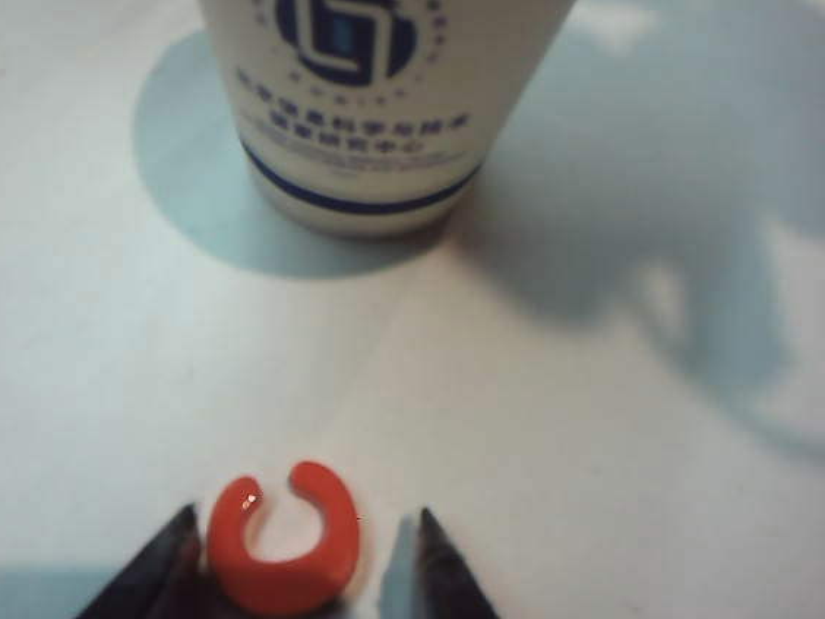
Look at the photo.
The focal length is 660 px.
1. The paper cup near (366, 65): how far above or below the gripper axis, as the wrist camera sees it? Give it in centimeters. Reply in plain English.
Looks like 6.1 cm up.
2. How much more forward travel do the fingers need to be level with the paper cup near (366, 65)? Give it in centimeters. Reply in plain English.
2.4 cm more.
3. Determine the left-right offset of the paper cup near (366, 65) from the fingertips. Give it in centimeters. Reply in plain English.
Approximately 0.9 cm right.
